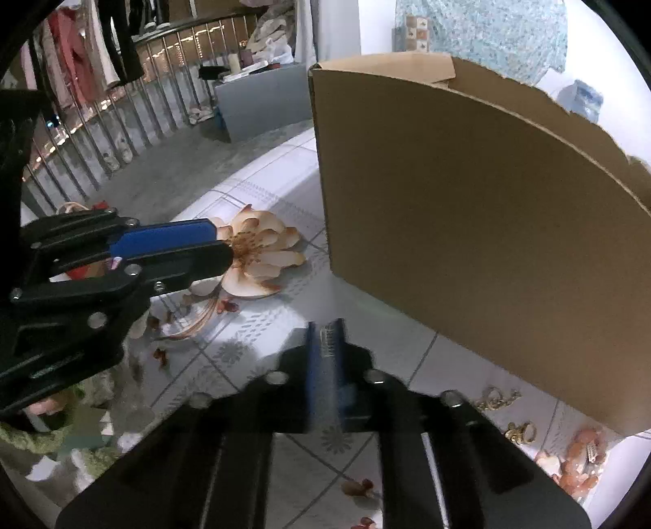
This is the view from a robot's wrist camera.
Q: For this image, is point x=162, y=290 less than 220 millimetres away from the camera?
A: yes
Q: Relative to the camera, is point x=212, y=184 farther off than point x=317, y=301?
A: yes
Q: what's the real distance point x=212, y=184 to point x=227, y=315
Reply in plain English.
A: The direct distance between point x=212, y=184 and point x=227, y=315 works out to 1174 millimetres.
Q: Estimate depth: point x=453, y=225. Reply in plain English.
A: The scene depth at point x=453, y=225 is 77 millimetres.
Q: I need to know which of point x=145, y=148 and point x=269, y=278 is farther from the camera. Reply in plain English.
A: Seen from the camera, of point x=145, y=148 and point x=269, y=278 the further one is point x=145, y=148.
